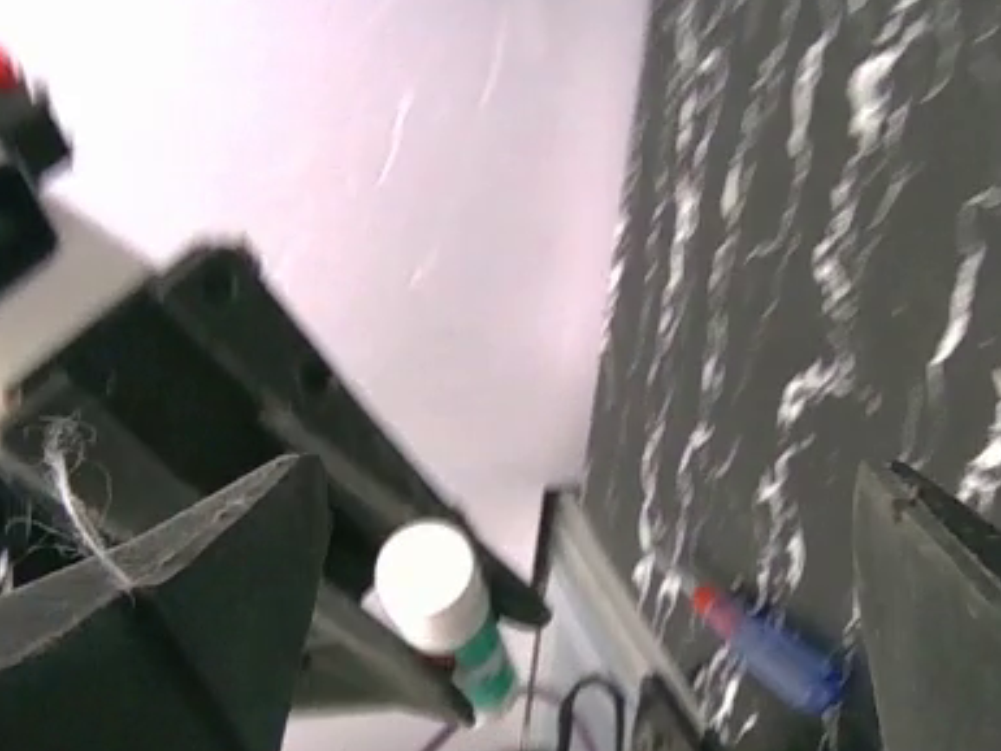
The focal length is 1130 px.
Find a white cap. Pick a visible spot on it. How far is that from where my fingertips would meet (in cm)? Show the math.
Where the fingertips would meet: pixel (584, 483), depth ~ 14.9 cm
White cap: pixel (432, 591), depth ~ 22.7 cm
Forward = object depth - fingertip depth = 22.7 - 14.9 = 7.8 cm
Right of the fingertips ~ -3.5 cm
Down from the fingertips ~ 3.1 cm
Distance = sqrt(forward**2 + right**2 + down**2) = sqrt(7.8**2 + (-3.5)**2 + 3.1**2) = 9.1 cm
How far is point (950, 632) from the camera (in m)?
0.104
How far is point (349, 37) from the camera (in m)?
0.690
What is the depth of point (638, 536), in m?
0.723
